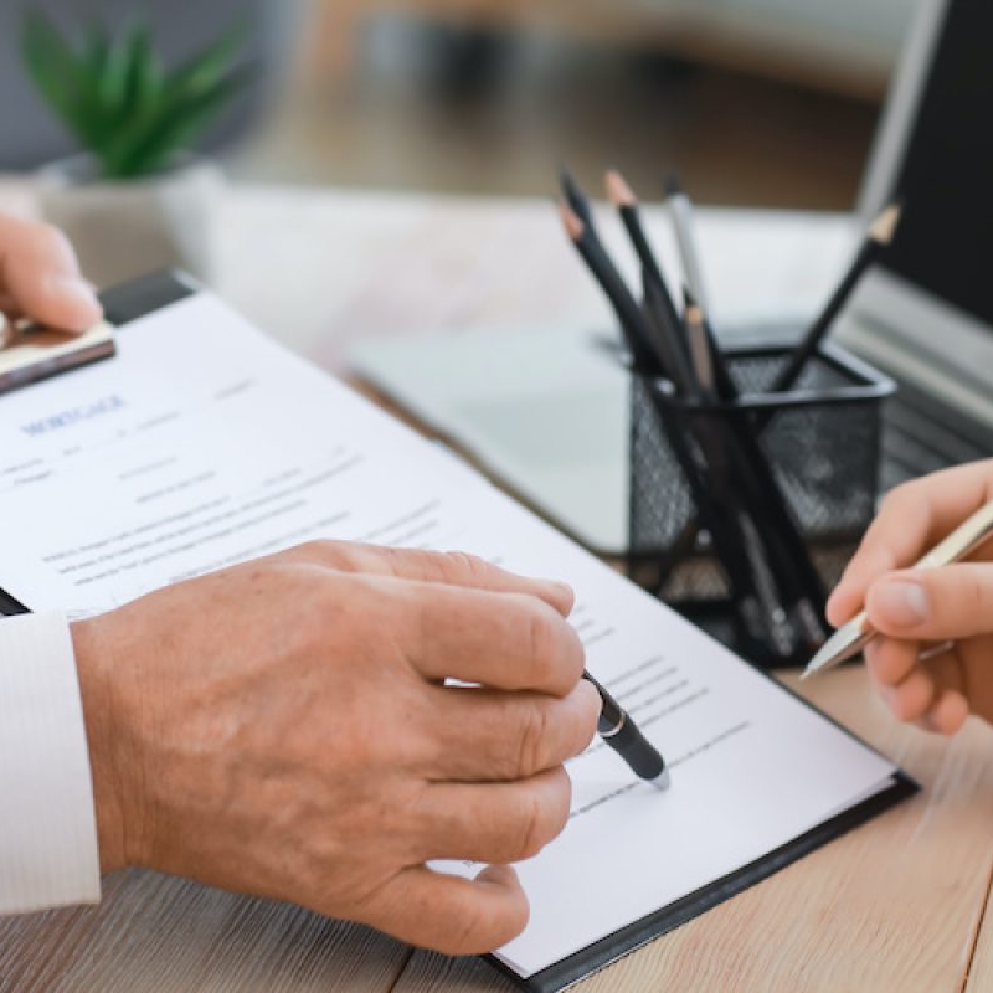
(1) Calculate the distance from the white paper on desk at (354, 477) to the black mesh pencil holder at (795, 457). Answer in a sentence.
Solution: It comes to 14.0 cm.
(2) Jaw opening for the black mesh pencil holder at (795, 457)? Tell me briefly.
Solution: Probably around 8.3 cm.
